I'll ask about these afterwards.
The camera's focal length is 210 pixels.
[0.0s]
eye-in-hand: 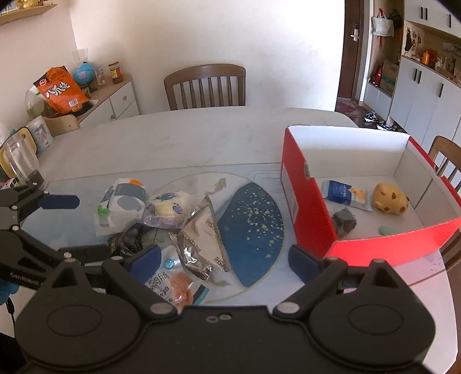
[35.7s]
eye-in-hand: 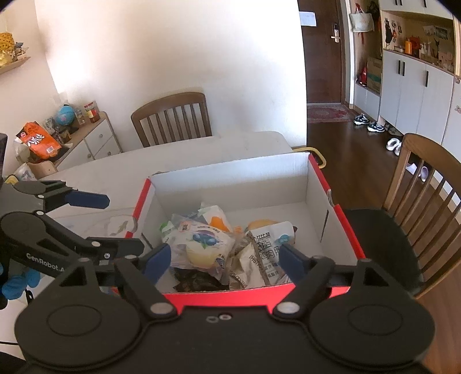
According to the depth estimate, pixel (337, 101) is two hundred thirty-nine centimetres from the camera.
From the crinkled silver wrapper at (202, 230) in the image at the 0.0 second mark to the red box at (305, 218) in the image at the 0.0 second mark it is twelve centimetres.
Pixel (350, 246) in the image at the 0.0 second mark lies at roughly sixteen centimetres from the camera.
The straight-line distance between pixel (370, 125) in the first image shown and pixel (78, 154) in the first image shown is two hundred fifty-six centimetres.
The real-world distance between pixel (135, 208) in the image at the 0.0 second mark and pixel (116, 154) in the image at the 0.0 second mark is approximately twenty-seven centimetres.
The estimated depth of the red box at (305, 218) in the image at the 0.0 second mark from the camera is twenty-three centimetres.
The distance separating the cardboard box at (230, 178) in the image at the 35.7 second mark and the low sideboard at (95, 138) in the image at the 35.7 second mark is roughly one hundred six centimetres.
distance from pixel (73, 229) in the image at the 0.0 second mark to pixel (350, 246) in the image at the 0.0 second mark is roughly forty-one centimetres
